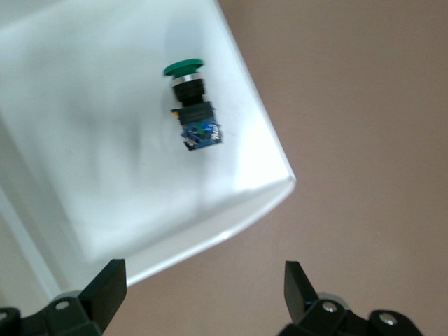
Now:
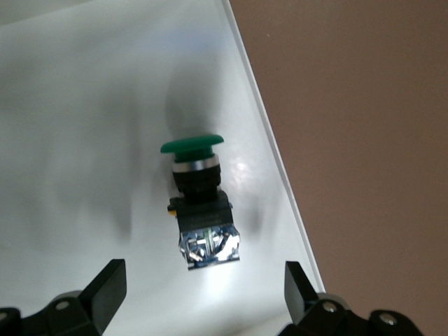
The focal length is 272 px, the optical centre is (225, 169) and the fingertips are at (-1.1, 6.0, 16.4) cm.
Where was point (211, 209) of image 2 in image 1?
[199, 108]
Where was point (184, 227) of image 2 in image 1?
[183, 121]
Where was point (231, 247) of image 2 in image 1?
[216, 134]
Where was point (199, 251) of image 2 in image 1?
[195, 138]
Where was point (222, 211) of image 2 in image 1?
[206, 109]
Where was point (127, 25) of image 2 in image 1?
out of view
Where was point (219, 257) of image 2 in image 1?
[208, 141]
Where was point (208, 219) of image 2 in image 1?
[197, 114]
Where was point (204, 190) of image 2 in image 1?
[193, 95]
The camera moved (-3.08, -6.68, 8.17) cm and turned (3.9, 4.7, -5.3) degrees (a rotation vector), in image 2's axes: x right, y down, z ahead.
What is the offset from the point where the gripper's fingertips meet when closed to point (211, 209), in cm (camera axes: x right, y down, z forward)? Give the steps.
Same point in image 1: (199, 108)
Lens distortion: small
Without the rotation = (199, 108) rotated by (-3.9, -4.7, 5.3) degrees = (182, 123)
Shift in y = 123 − 209 = -86 px
Pixels from centre = 123 − 169 = -46 px
Depth = (focal length × move down − pixels from centre × move ahead) / shift = (272 × (-6.68) − (-46) × 8.17) / (-86) = (-1816.96 − (-375.82)) / (-86) = -1441.14 / (-86) = 16.8 cm
Right of the camera = (x − centre x) × depth / focal length = (211 − 225) × 16.8 / 272 = -0.9 cm
Down from the camera = (y − centre y) × depth / focal length = (209 − 169) × 16.8 / 272 = 2.5 cm
From the fingertips = (right, down, depth) − fingertips = (-0.9, 2.5, 16.8) − (-1.1, 6.0, 16.4) = (0.2, -3.5, 0.4) cm
Between the fingers? no
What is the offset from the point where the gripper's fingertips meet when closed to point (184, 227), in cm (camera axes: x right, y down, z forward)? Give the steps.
Same point in image 1: (183, 121)
Lens distortion: small
Without the rotation = (183, 121) rotated by (-3.9, -4.7, 5.3) degrees = (164, 135)
Shift in y = 135 − 227 = -92 px
Pixels from centre = 135 − 169 = -34 px
Depth = (focal length × move down − pixels from centre × move ahead) / shift = (272 × (-6.68) − (-34) × 8.17) / (-92) = (-1816.96 − (-277.78)) / (-92) = -1539.18 / (-92) = 16.7 cm
Right of the camera = (x − centre x) × depth / focal length = (184 − 225) × 16.7 / 272 = -2.5 cm
Down from the camera = (y − centre y) × depth / focal length = (227 − 169) × 16.7 / 272 = 3.6 cm
From the fingertips = (right, down, depth) − fingertips = (-2.5, 3.6, 16.7) − (-1.1, 6.0, 16.4) = (-1.4, -2.4, 0.3) cm
Between the fingers? no
